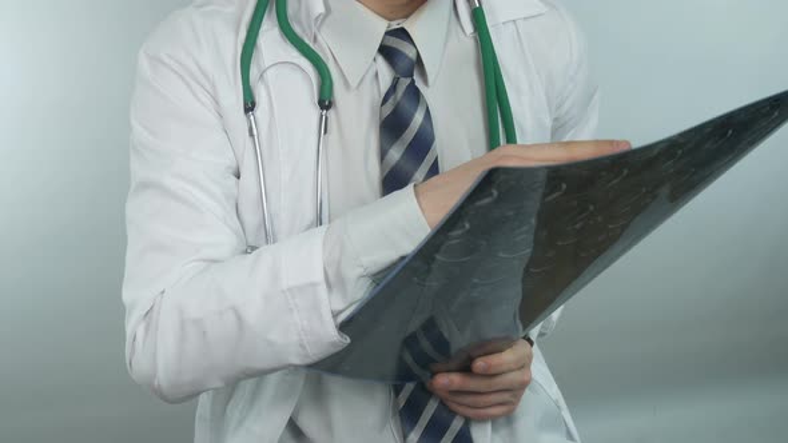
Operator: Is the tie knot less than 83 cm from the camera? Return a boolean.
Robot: false
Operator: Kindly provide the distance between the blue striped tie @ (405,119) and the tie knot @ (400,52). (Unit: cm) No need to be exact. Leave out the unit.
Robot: 10
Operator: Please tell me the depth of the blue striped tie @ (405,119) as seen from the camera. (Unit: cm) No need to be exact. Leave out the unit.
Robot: 184
